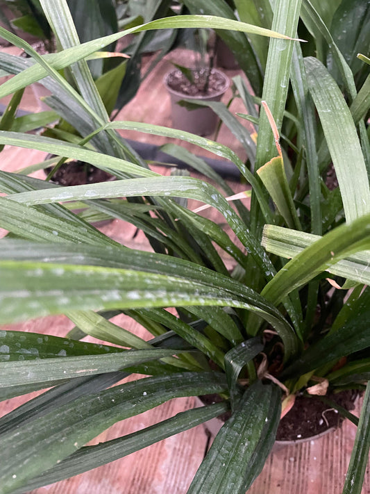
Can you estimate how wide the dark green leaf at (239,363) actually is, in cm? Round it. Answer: Just about 2 cm.
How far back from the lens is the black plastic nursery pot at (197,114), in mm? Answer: Estimated at 991 mm.
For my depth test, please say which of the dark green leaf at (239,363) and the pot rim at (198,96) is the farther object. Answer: The more distant is the pot rim.
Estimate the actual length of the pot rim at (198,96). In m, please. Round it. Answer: around 0.12 m
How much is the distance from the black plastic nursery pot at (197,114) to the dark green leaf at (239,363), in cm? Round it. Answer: Straight line: 62 cm.
